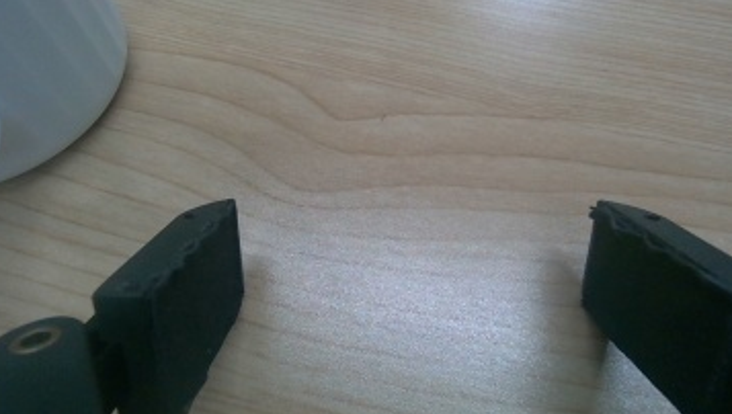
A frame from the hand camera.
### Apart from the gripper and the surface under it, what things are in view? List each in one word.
Cup

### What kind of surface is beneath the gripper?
A light wood-grain tabletop

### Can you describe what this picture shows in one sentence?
Two dark gripper fingers are spread open above a light wood-grain surface, with part of a pale, rounded object visible in the top left corner.

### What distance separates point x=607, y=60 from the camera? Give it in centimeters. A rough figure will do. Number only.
14

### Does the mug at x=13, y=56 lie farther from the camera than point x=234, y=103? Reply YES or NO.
NO

